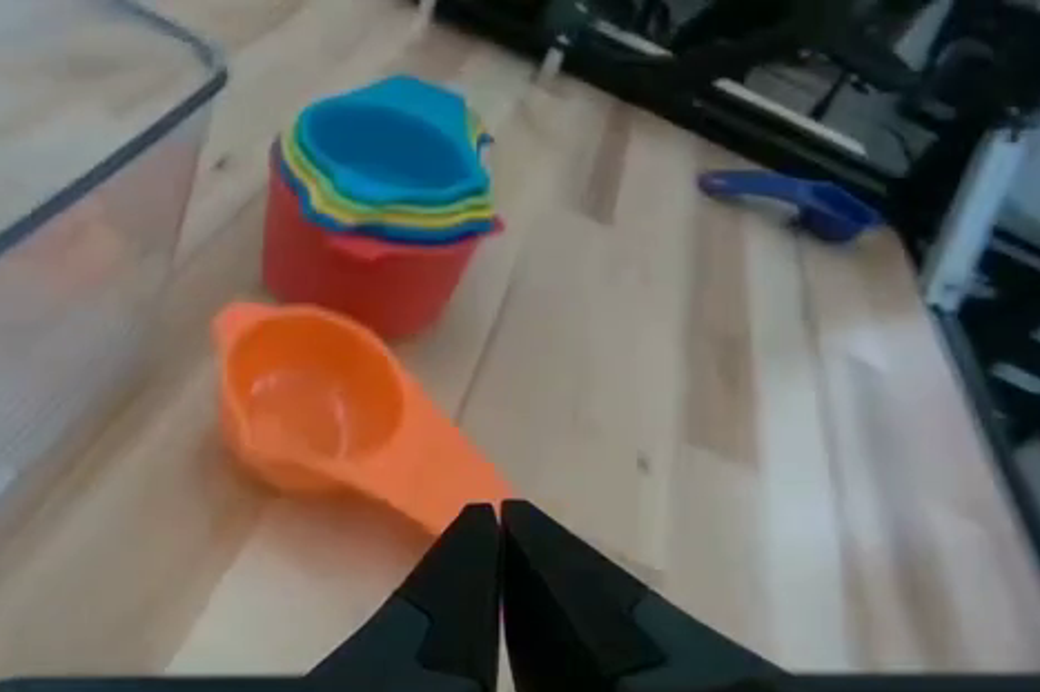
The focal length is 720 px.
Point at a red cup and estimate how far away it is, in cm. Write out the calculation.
Location: (386, 281)
Opposite edges: (265, 225), (450, 295)
Apparent span = sqrt((450 - 265)**2 + (295 - 225)**2) = 198 px
True span ~ 7.2 cm
Distance = focal length * true span / apparent span = 720 * 7.2 / 198 = 26.2 cm
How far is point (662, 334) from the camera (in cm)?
35.6
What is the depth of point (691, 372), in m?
0.342
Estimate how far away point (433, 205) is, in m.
0.245
